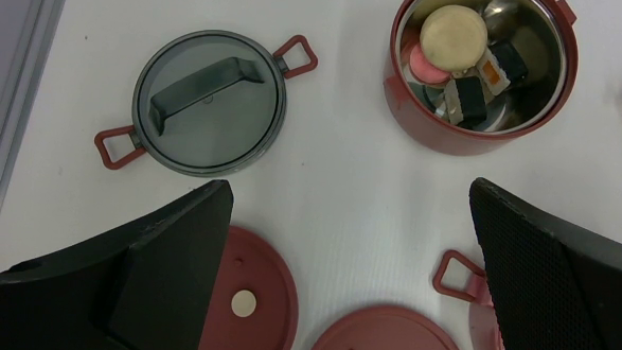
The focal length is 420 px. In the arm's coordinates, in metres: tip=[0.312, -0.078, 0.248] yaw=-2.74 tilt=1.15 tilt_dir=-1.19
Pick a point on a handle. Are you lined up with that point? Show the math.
Handle: at (121, 130)
Spot straight below the gripper: (341, 230)
Gap right in the image ≈ -0.207 m
Gap up in the image ≈ 0.089 m
Image right, in the arm's axes = (cos(yaw), sin(yaw)) = (cos(-2.74), sin(-2.74)) = (-0.920, -0.391)
Image up, in the arm's axes = (-sin(yaw), cos(yaw)) = (0.391, -0.920)
Move = gap right × image right + gap up × image up = -0.207 × (-0.920, -0.391) + 0.089 × (0.391, -0.920) = (0.225, -0.001) m
New position = tip + move = (0.312, -0.078) + (0.225, -0.001) = (0.537, -0.079) m
Length of the move = √(0.225² + (-0.001)²) = 0.225 m
Lined up (within 0.02 m)? 0.225 ≥ 0.02, so no
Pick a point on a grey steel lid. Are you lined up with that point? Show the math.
Grey steel lid: at (210, 101)
Spot straight below the gripper: (341, 230)
Gap right in the image ≈ -0.124 m
Gap up in the image ≈ 0.116 m
Image right, in the arm's axes = (cos(yaw), sin(yaw)) = (cos(-2.74), sin(-2.74)) = (-0.920, -0.391)
Image up, in the arm's axes = (-sin(yaw), cos(yaw)) = (0.391, -0.920)
Move = gap right × image right + gap up × image up = -0.124 × (-0.920, -0.391) + 0.116 × (0.391, -0.920) = (0.159, -0.058) m
New position = tip + move = (0.312, -0.078) + (0.159, -0.058) = (0.471, -0.136) m
Length of the move = √(0.159² + (-0.058)²) = 0.169 m
Lined up (within 0.02 m)? 0.169 ≥ 0.02, so no
